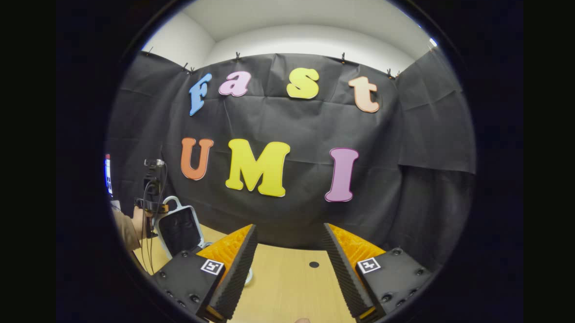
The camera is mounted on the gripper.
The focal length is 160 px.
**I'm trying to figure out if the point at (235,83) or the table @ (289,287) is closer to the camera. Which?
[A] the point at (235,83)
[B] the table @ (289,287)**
B

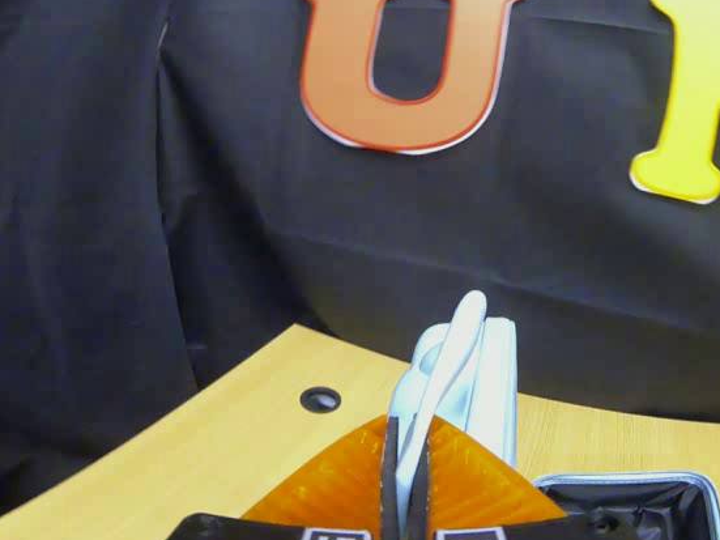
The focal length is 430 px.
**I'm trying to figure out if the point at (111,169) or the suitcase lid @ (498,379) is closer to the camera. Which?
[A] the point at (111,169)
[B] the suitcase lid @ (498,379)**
B

